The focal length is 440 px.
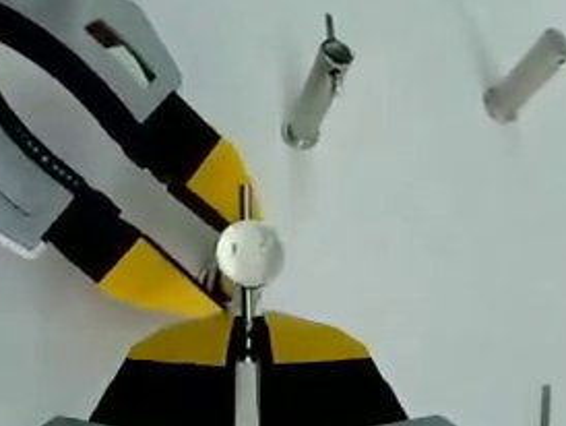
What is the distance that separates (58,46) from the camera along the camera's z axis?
0.108 m

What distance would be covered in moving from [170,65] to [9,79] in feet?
0.406

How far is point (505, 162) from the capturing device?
0.231 meters

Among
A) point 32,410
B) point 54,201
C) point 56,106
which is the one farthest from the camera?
point 56,106

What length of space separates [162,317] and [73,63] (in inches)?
4.14

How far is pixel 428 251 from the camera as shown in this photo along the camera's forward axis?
0.204m

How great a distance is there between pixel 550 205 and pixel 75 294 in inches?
10.03

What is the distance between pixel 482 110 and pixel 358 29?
0.296 feet

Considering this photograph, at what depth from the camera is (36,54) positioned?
112 millimetres

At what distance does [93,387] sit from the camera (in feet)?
0.511

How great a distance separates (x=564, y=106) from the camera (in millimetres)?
260

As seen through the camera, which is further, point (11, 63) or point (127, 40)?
point (11, 63)

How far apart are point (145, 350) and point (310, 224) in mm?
117

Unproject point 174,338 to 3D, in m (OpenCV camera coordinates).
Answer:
(-0.024, 0.030, 0.098)

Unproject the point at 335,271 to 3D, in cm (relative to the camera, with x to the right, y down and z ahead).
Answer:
(2.3, 2.6, 19.2)

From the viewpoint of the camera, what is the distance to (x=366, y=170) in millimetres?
211

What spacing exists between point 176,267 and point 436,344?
12.7 centimetres

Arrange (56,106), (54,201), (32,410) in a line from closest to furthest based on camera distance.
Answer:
(54,201) < (32,410) < (56,106)

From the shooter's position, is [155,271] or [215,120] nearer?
[155,271]

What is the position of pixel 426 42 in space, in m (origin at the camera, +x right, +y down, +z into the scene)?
(0.093, -0.102, 0.249)

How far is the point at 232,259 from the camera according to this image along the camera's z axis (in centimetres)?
12.7

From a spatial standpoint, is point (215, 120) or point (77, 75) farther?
point (215, 120)

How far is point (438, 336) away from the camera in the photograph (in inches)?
7.55
